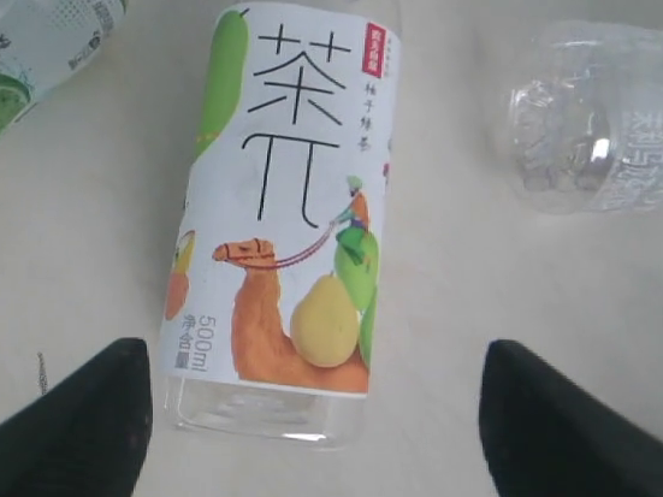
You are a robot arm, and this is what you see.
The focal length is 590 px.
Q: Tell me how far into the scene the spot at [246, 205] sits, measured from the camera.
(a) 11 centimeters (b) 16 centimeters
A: b
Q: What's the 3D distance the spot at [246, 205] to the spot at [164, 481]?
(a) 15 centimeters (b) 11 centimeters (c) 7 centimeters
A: b
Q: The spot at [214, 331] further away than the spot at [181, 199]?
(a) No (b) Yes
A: a
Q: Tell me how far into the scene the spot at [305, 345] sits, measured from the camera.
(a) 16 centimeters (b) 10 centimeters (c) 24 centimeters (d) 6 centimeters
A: a
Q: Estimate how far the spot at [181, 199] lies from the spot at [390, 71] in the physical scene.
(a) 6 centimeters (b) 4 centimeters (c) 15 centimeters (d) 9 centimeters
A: d
